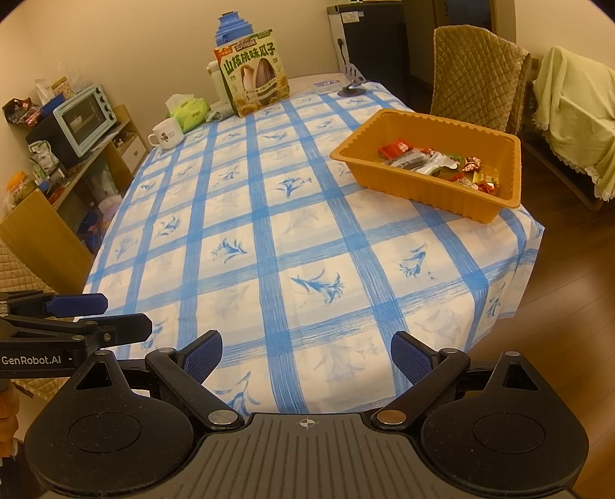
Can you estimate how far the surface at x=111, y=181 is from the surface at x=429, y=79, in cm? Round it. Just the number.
313

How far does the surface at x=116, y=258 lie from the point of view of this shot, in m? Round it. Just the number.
0.48

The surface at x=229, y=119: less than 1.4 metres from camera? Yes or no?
yes

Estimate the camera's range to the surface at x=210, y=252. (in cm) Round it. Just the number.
42

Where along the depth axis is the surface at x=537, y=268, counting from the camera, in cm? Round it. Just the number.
105

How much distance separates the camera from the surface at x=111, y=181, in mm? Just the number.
1231

